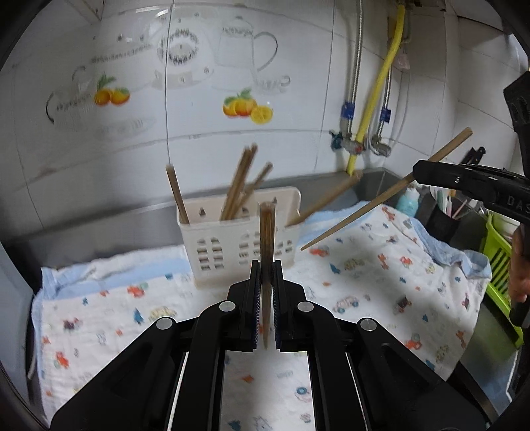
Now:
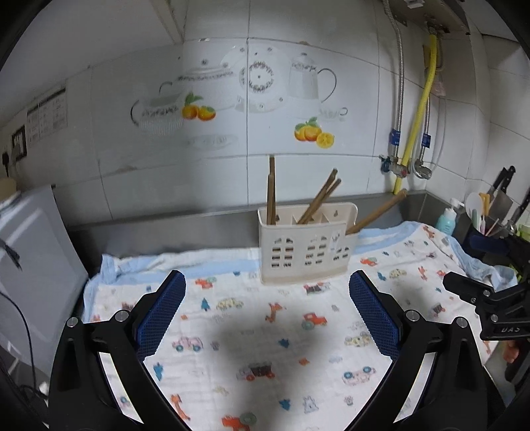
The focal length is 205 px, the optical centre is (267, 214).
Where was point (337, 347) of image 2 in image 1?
[286, 360]
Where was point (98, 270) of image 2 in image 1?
[40, 285]
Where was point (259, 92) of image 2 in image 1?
[180, 64]
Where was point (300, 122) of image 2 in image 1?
[231, 95]
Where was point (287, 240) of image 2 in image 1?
[212, 241]
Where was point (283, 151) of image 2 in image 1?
[210, 130]
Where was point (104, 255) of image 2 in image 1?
[43, 269]
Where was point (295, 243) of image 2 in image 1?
[223, 242]
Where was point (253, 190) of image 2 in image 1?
[179, 178]
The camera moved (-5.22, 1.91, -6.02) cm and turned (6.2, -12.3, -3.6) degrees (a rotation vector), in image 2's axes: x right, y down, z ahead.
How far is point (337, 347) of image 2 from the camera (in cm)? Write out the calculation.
In image 1: (286, 360)
Lens distortion: too large to triangulate
Depth by eye ≈ 26.2 cm
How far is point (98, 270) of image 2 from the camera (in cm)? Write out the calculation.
In image 1: (40, 285)
Lens distortion: too large to triangulate
Depth by eye ≈ 37.5 cm
